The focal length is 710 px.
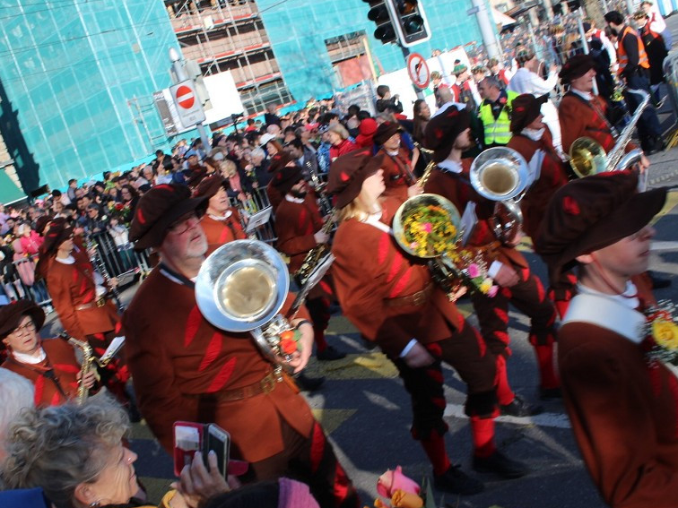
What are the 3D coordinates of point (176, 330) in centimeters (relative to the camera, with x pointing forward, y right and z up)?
(321, -74, -35)

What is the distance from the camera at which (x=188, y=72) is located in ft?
42.3

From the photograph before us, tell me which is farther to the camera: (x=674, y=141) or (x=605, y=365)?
(x=674, y=141)

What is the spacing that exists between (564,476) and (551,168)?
2.18m

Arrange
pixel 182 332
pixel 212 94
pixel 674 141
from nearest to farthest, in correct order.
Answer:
1. pixel 182 332
2. pixel 674 141
3. pixel 212 94

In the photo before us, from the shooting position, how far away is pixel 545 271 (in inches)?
297

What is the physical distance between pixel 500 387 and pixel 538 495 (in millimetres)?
982

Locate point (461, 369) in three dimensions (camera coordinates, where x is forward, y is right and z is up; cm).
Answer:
(431, 73, -69)

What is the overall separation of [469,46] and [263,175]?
56.7ft

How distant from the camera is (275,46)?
4376 centimetres

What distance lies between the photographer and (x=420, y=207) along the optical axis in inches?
173

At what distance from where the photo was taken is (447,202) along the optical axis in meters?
4.48

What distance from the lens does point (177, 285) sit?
3.29 m

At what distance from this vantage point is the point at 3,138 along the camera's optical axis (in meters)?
43.2

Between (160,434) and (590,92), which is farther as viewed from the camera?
(590,92)

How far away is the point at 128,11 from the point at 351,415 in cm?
3604

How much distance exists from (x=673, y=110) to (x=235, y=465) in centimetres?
1100

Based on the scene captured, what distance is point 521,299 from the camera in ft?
16.5

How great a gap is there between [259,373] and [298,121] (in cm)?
1850

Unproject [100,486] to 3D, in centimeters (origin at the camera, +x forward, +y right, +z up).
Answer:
(243, -83, -81)

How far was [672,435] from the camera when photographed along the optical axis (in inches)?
87.2

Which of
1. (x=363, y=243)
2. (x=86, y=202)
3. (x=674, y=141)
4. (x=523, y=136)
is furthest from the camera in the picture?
(x=86, y=202)

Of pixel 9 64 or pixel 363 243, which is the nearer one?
pixel 363 243
